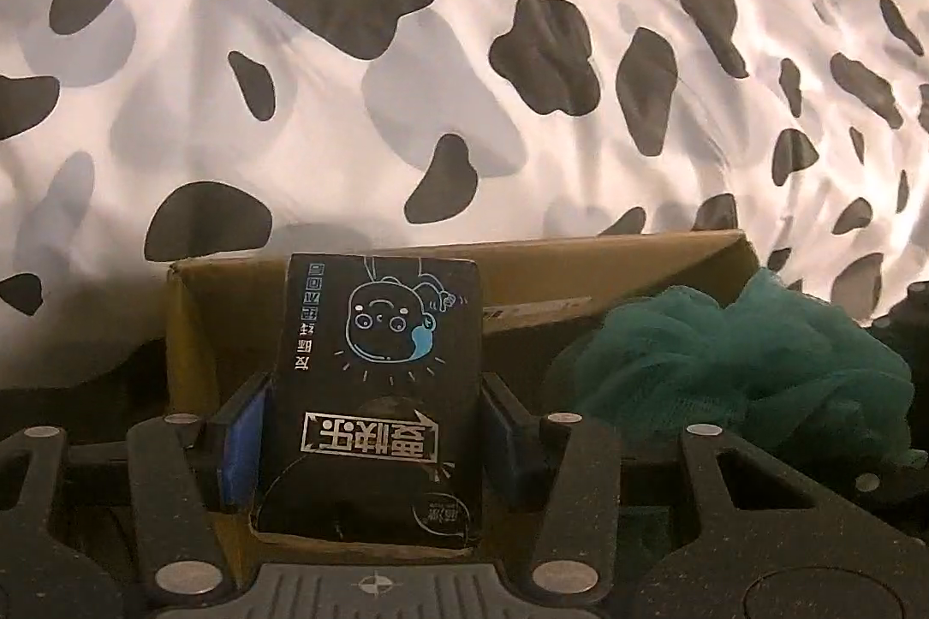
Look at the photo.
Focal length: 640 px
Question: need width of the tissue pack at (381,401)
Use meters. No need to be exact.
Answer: About 0.05 m

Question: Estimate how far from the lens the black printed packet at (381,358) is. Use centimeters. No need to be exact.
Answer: About 14 cm

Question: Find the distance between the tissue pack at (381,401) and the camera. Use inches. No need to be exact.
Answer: About 5 in

